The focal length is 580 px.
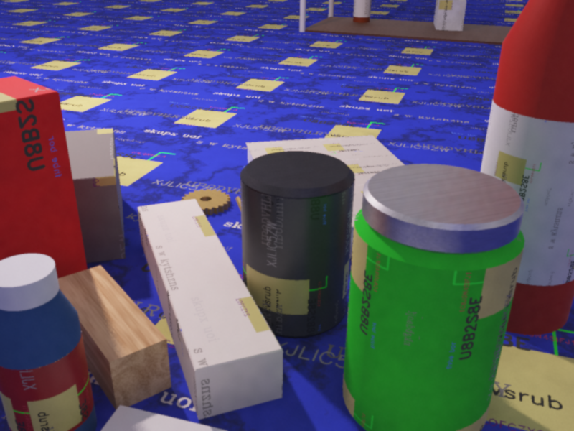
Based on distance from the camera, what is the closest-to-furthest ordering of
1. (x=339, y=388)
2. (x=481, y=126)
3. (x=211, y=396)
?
(x=211, y=396) < (x=339, y=388) < (x=481, y=126)

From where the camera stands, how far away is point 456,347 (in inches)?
10.74

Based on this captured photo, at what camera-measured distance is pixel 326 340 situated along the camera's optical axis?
392 millimetres

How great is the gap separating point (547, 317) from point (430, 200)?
181 millimetres

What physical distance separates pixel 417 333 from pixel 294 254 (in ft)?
0.359

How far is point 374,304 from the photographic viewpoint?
280 millimetres

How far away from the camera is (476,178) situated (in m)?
0.296

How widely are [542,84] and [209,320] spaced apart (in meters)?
0.237

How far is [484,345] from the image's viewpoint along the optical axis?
278 mm

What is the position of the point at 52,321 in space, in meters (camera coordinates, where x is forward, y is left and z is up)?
(0.275, 0.111, -0.050)

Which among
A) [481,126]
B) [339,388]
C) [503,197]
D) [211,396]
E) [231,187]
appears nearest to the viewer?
[503,197]

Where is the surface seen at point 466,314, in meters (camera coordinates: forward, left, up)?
(0.265, -0.081, -0.045)

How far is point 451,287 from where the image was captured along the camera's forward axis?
0.258 m

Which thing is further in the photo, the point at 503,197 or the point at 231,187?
the point at 231,187

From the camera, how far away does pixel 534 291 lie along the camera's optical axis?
38.5cm

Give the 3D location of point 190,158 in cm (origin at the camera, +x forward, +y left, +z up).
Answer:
(69.9, 11.6, 6.8)

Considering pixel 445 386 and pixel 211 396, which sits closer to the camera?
pixel 445 386

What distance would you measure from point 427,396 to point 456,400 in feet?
0.050

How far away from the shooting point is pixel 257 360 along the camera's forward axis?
0.324 m

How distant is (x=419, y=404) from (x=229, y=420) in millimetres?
107

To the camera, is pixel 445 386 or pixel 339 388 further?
pixel 339 388

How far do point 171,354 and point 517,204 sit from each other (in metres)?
0.231

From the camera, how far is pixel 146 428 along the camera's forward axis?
12.04 inches
